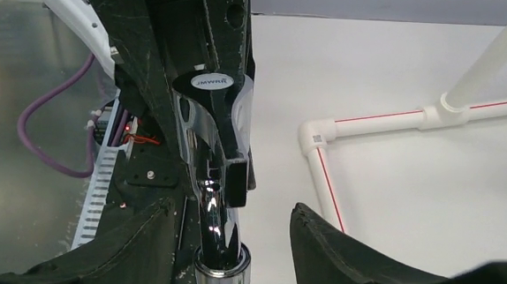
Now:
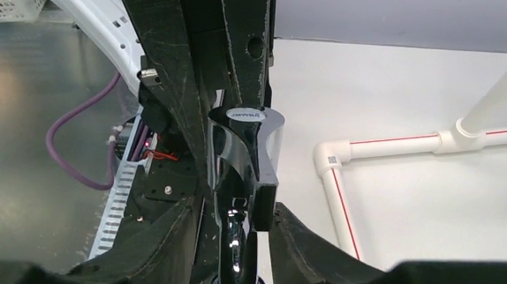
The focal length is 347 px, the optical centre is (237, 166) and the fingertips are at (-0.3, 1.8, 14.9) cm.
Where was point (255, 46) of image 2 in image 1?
[235, 14]
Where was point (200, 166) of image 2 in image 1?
[173, 148]
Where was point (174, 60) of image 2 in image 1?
[134, 34]
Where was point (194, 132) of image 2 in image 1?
[164, 113]
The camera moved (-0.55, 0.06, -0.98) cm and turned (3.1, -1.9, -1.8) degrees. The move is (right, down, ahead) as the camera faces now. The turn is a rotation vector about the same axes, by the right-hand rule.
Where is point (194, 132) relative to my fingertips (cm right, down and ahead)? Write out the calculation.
In image 1: (164, 113)
Lens distortion: small
With the camera's turn undone = (164, 113) rotated by (-3.1, 1.9, 1.8) degrees = (178, 130)
Disparity in x = 178 - 194 = -16 px
Pixels from centre = 178 - 237 = -59 px
Depth = (focal length * move right - pixels from centre * move ahead) / disparity = (347 * (-0.55) - (-59) * (-0.98)) / (-16) = (-190.85 - 57.82) / (-16) = -248.67 / (-16) = 15.5 cm
Right of the camera = (x - centre x) * depth / focal length = (194 - 237) * 15.5 / 347 = -1.9 cm
Down from the camera = (y - centre y) * depth / focal length = (132 - 166) * 15.5 / 347 = -1.5 cm
From the fingertips = (right, down, depth) - fingertips = (-1.9, -1.5, 15.5) - (-0.3, 1.8, 14.9) = (-1.6, -3.3, 0.6) cm
Between the fingers? no
